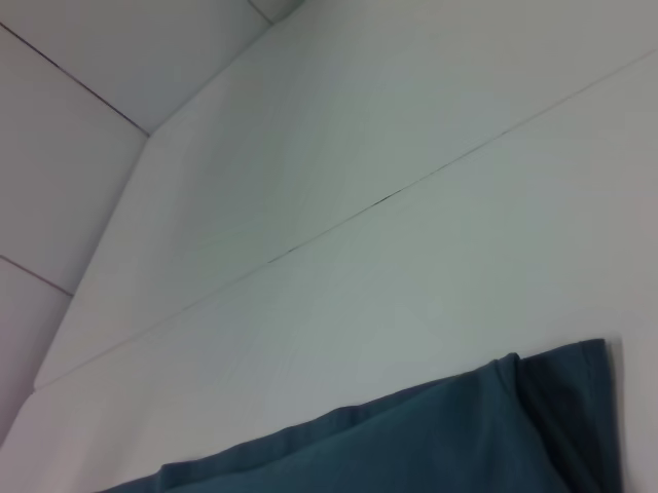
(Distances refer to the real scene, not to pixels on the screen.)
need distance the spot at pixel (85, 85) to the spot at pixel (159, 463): approx 91.2 cm
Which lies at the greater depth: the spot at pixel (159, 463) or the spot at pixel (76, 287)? I think the spot at pixel (76, 287).
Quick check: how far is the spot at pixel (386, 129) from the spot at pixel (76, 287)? That's roughly 74.3 cm.
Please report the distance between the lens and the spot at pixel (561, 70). Roughly 45.5 cm from the viewpoint.
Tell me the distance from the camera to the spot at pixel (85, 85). The depth is 123.0 cm.
